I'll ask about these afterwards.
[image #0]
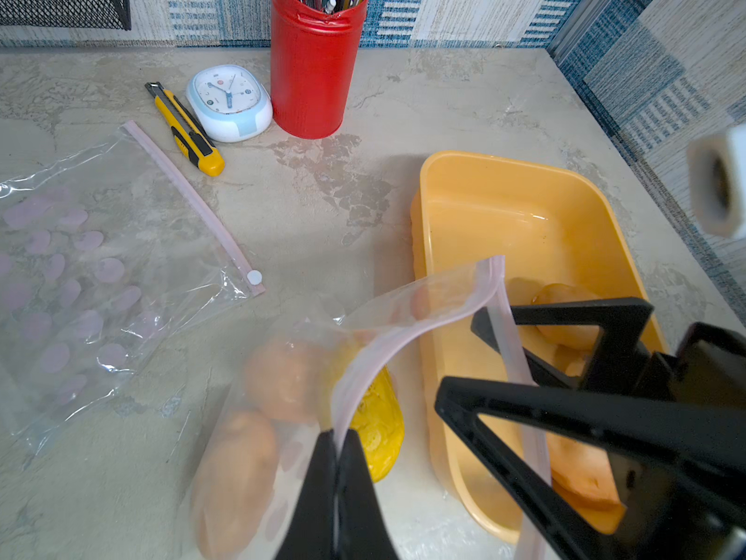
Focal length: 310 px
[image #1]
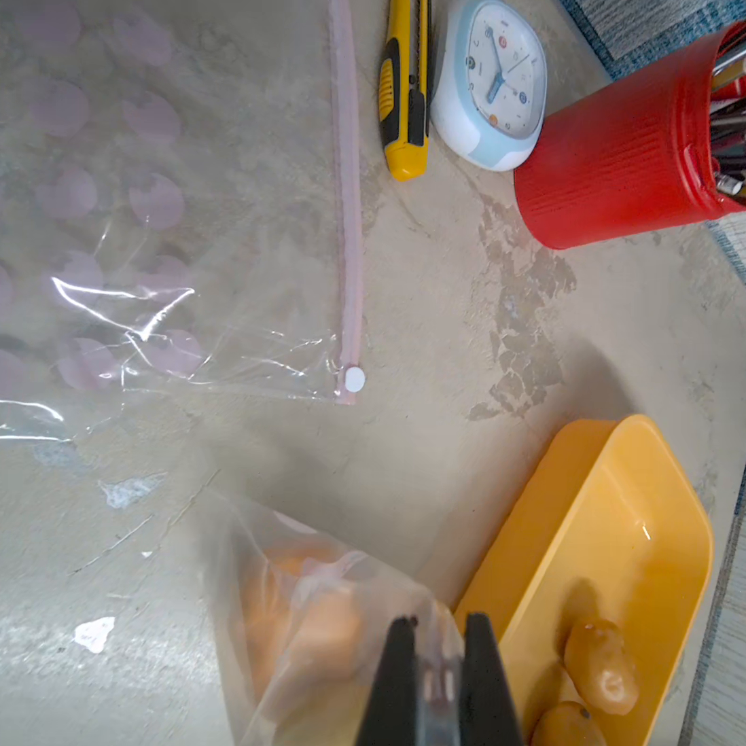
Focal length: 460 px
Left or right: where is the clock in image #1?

right

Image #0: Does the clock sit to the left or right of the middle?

left

